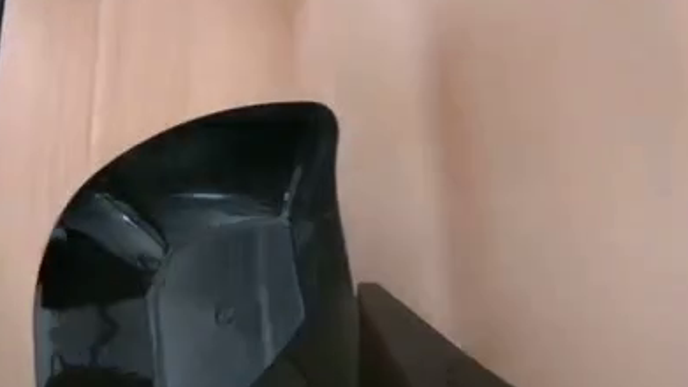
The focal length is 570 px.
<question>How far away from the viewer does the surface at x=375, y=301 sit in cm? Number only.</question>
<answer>9.6</answer>
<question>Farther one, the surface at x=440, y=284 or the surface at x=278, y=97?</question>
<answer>surface at x=278, y=97</answer>
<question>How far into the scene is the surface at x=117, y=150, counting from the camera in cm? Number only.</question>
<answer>22.5</answer>
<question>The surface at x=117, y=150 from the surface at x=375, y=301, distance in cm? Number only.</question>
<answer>16.6</answer>
